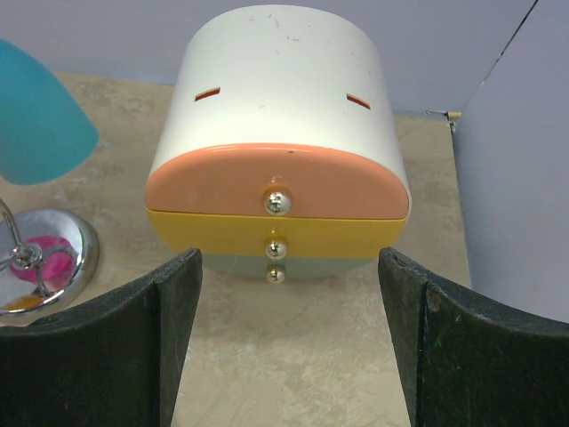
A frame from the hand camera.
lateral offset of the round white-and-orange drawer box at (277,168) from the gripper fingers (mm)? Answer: Left 7 mm.
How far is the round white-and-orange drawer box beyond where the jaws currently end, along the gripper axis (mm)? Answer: Around 93 mm.
